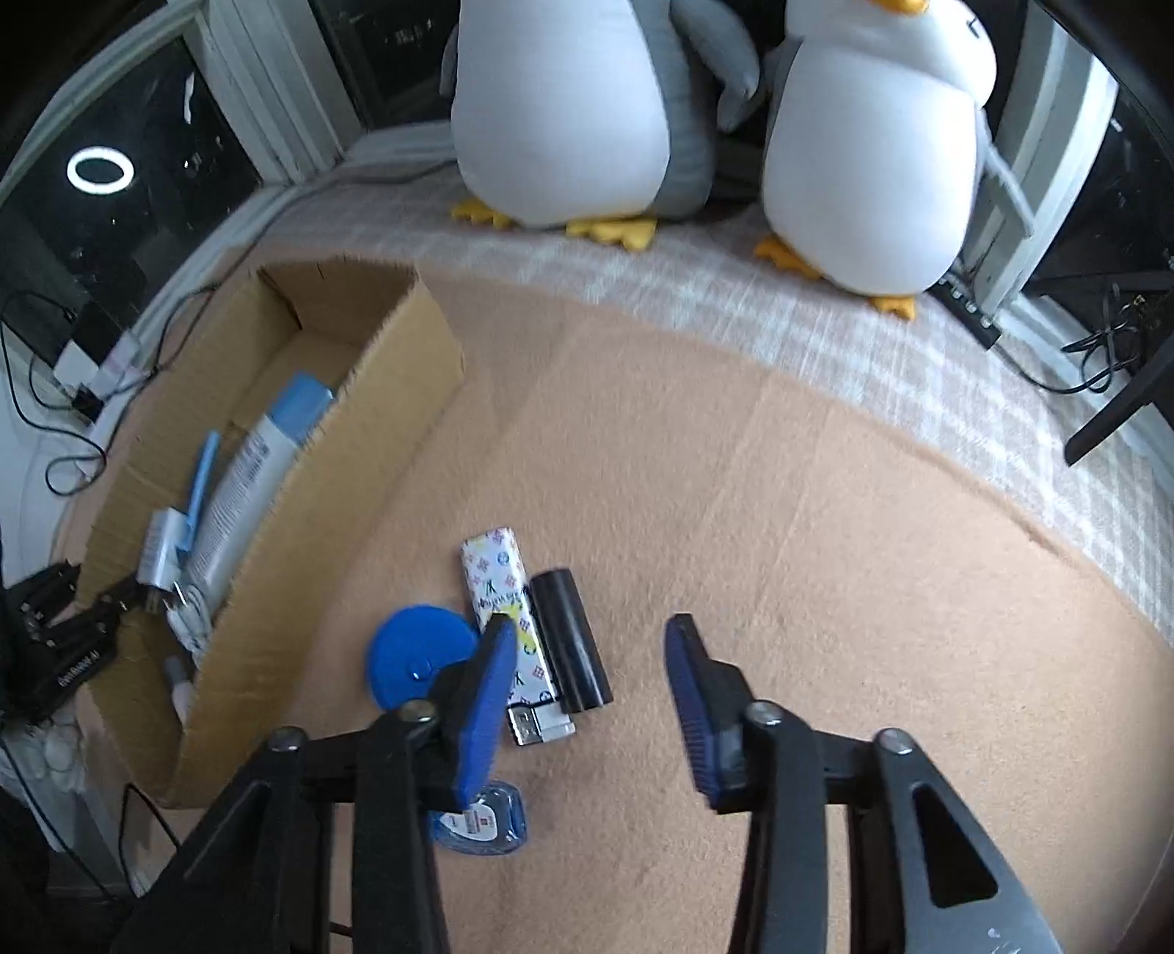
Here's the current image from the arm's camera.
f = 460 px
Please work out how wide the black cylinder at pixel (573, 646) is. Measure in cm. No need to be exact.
about 2 cm
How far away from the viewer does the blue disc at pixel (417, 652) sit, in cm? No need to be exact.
about 16 cm
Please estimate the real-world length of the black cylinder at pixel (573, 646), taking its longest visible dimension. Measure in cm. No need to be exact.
about 5 cm
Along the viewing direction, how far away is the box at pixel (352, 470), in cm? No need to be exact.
about 16 cm
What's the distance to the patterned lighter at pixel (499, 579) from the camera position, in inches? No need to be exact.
about 7 in
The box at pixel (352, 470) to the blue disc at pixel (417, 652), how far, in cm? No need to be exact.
about 7 cm
